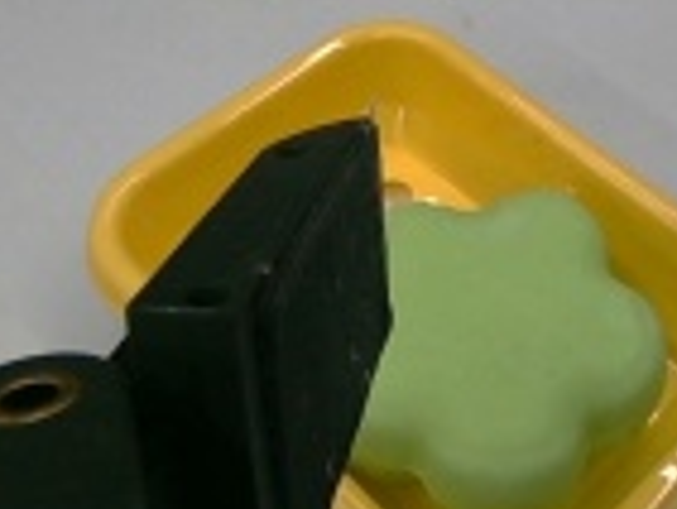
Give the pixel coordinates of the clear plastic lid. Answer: not in view
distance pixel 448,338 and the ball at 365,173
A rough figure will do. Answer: not in this picture
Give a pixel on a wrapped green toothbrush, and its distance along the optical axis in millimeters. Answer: not visible
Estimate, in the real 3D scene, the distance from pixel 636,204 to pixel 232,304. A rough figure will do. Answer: 153 millimeters
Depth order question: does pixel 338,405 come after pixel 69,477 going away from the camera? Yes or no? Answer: yes
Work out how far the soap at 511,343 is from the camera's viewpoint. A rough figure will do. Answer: 185 millimeters
